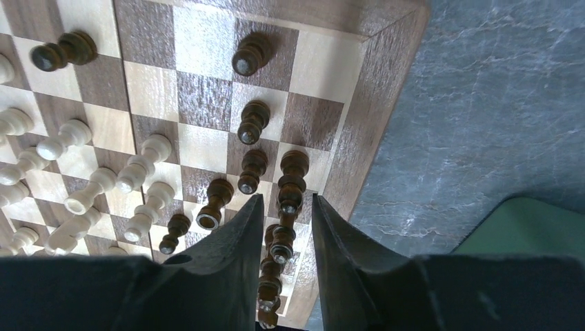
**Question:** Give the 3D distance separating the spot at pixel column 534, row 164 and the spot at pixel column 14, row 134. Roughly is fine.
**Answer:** about 33 centimeters

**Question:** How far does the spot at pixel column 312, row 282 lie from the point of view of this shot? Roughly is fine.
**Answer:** about 25 centimeters

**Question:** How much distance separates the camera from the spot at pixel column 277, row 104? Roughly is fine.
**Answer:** about 16 centimeters

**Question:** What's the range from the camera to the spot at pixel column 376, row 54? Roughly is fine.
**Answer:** about 14 centimeters

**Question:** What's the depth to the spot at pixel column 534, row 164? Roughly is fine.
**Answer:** about 19 centimeters

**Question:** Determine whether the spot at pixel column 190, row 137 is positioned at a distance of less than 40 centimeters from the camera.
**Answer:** yep

